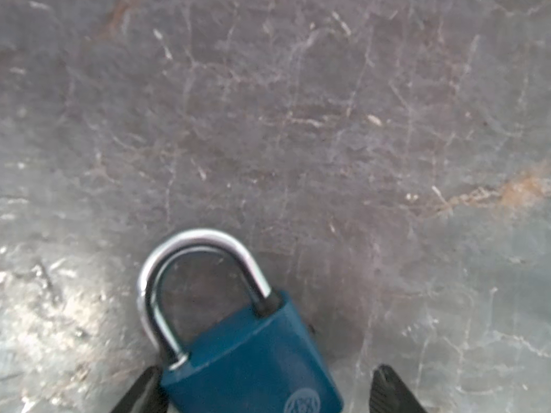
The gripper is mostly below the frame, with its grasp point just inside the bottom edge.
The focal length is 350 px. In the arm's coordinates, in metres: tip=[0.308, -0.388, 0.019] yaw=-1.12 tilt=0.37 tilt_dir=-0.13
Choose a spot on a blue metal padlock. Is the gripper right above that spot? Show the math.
Blue metal padlock: pixel (250, 389)
Going straight down, the gripper lands at: (262, 390)
Error right in the picture: about -0.005 m
Error up in the picture: about 0.006 m
Picture right, in the arm's axes = (cos(yaw), sin(yaw)) = (cos(-1.12), sin(-1.12)) = (0.436, -0.900)
Picture up, in the arm's axes = (-sin(yaw), cos(yaw)) = (0.900, 0.436)
Move = error right * picture right + error up * picture up = -0.005 * (0.436, -0.900) + 0.006 * (0.900, 0.436) = (0.003, 0.007) m
Target = tip + move = (0.308, -0.388) + (0.003, 0.007) = (0.311, -0.381) m
Distance to move = sqrt(0.003^2 + 0.007^2) = 0.008 m
Lined up (within 0.02 m)? 0.008 < 0.02, so yes
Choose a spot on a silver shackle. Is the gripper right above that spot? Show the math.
Silver shackle: pixel (198, 240)
Going straight down, the gripper lands at: (262, 390)
Error right in the picture: about -0.016 m
Error up in the picture: about 0.036 m
Picture right, in the arm's axes = (cos(yaw), sin(yaw)) = (cos(-1.12), sin(-1.12)) = (0.436, -0.900)
Picture up, in the arm's axes = (-sin(yaw), cos(yaw)) = (0.900, 0.436)
Move = error right * picture right + error up * picture up = -0.016 * (0.436, -0.900) + 0.036 * (0.900, 0.436) = (0.025, 0.030) m
Target = tip + move = (0.308, -0.388) + (0.025, 0.030) = (0.333, -0.358) m
Distance to move = sqrt(0.025^2 + 0.030^2) = 0.039 m
Lined up (within 0.02 m)? 0.039 >= 0.02, so no
